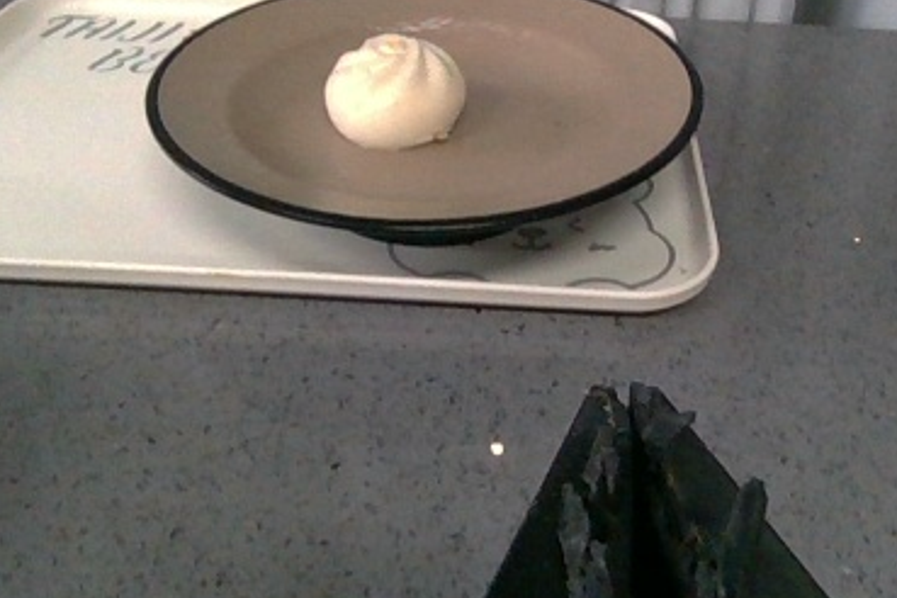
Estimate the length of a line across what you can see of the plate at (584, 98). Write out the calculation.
True size ≈ 21.7 cm
Opposite edges: (147, 110), (701, 110)
Size in the image = 701 - 147 = 554 px
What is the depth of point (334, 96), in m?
0.404
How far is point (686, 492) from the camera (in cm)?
7.9
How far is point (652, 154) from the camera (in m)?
0.362
